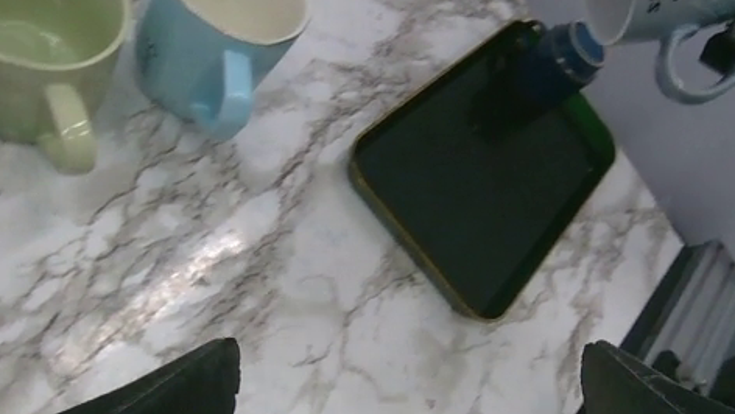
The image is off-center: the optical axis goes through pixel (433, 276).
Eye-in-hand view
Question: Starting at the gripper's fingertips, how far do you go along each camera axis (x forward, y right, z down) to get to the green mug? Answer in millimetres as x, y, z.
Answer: (186, -218, -169)

